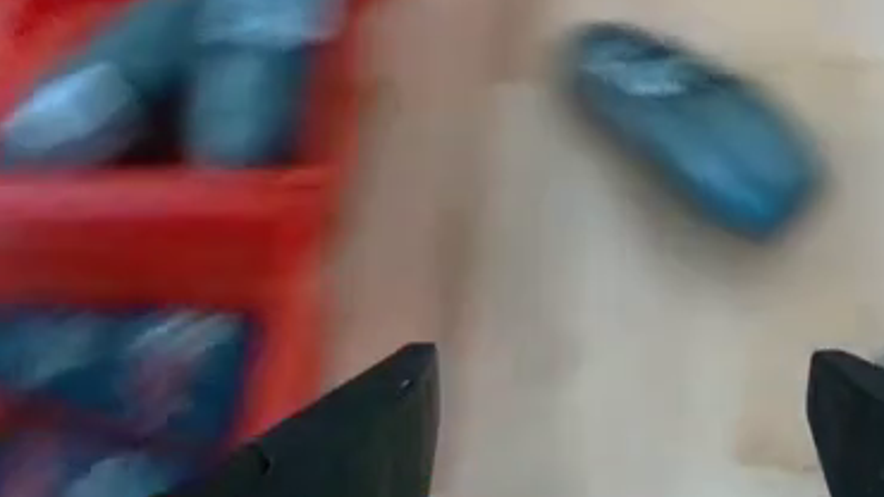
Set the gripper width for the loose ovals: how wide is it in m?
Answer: 0.042 metres
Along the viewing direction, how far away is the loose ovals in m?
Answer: 0.246 metres
